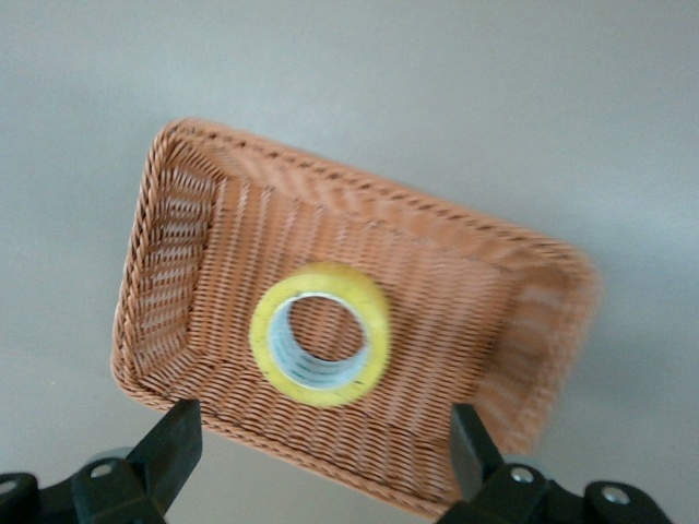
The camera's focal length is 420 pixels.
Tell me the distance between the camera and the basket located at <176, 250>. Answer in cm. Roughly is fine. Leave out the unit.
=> 36
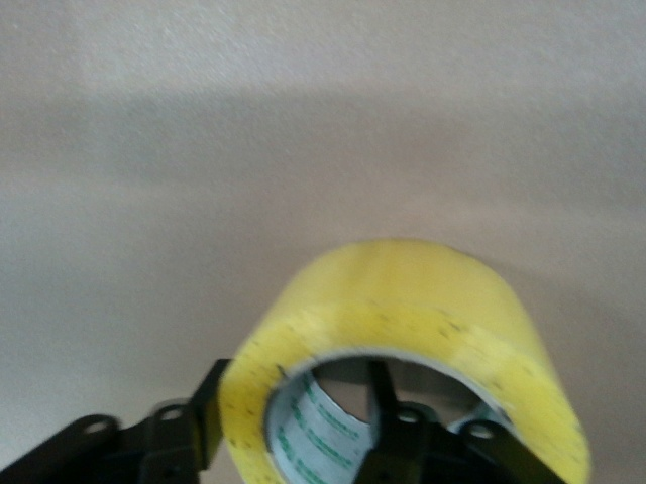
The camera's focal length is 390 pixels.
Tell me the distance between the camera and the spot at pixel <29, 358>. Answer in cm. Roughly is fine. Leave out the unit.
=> 22
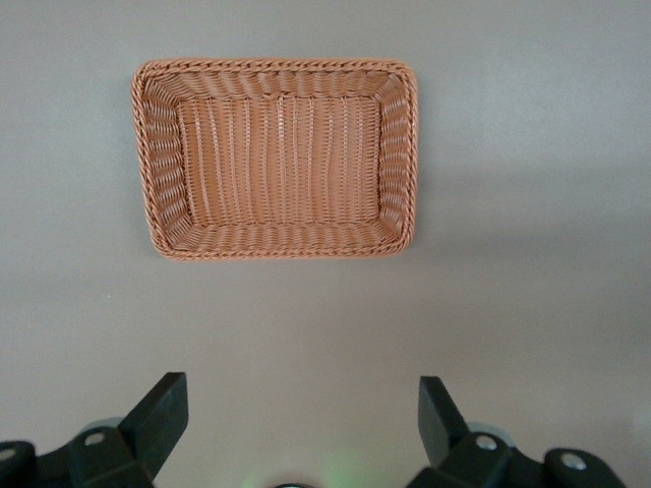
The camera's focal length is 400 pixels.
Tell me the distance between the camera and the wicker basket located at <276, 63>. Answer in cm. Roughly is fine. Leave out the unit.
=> 46
